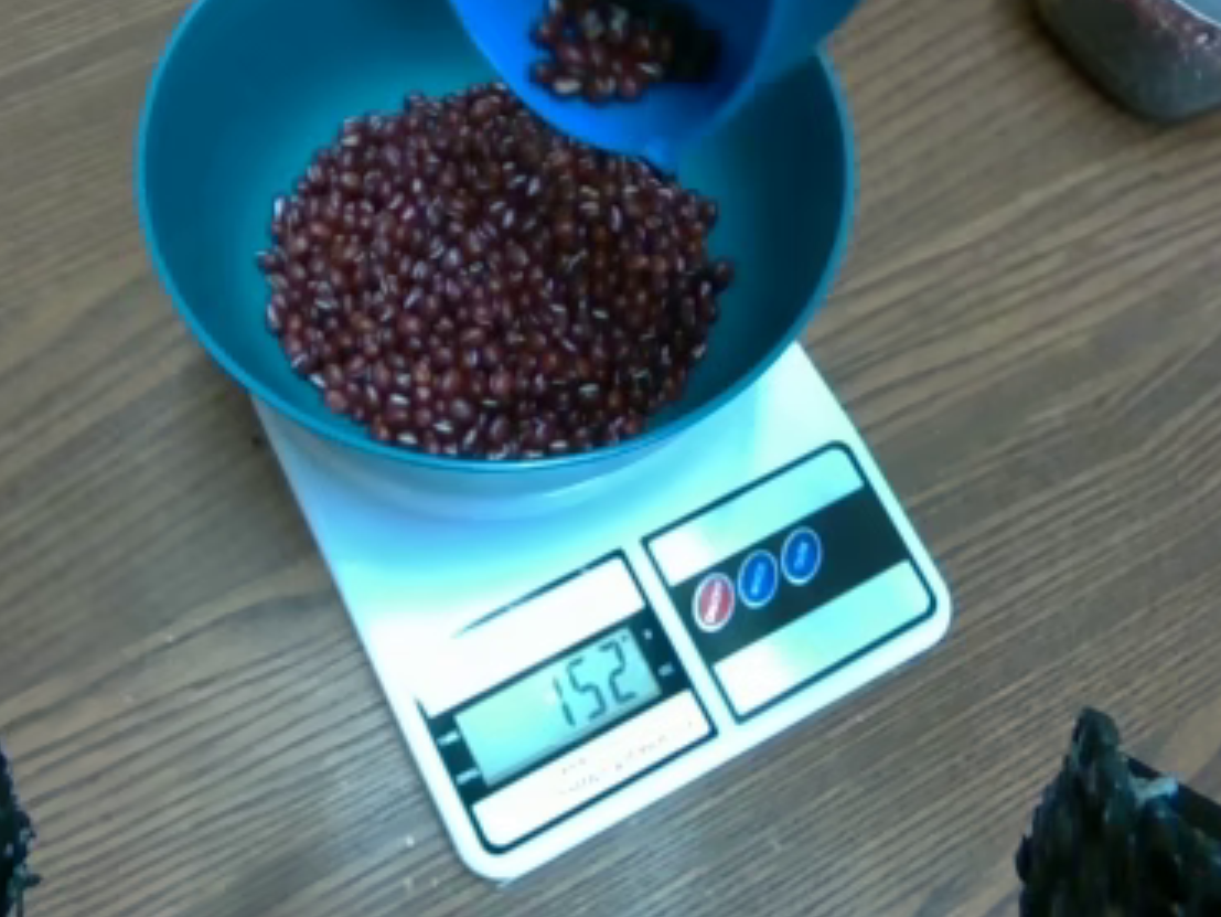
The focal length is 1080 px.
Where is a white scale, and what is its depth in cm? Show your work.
Pixel: (620, 617)
Edges: (370, 651), (848, 424)
Size in the image = √((848 − 370)² + (651 − 424)²) = 529 px
True size ≈ 14.9 cm
Distance = focal length × true size / size in the image = 1080 × 14.9 / 529 = 30.4 cm
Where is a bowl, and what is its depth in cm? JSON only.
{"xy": [319, 31], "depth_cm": 29.3}
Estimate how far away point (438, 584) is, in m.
0.290
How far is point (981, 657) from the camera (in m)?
0.309
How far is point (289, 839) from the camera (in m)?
0.282
